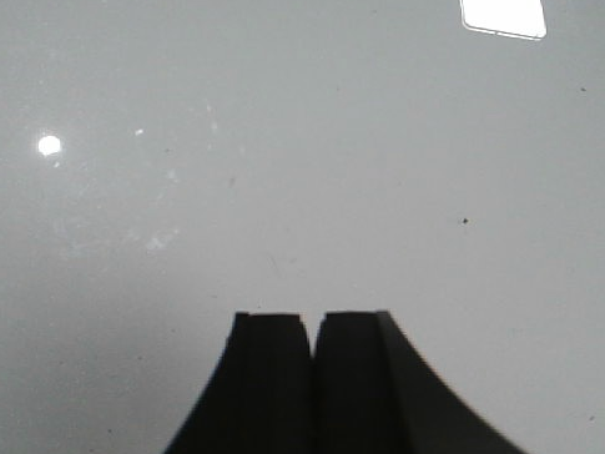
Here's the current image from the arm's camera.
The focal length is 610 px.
> What is the range offset of the point at (389, 90) behind the point at (518, 331), in inches? Leave out the unit.
2.4
> Which object has the greater depth, the point at (165, 434) or the point at (257, 226)?
point at (257, 226)
> What distance separates the point at (54, 142) from the camera, in inches? Leave out the unit.
14.4
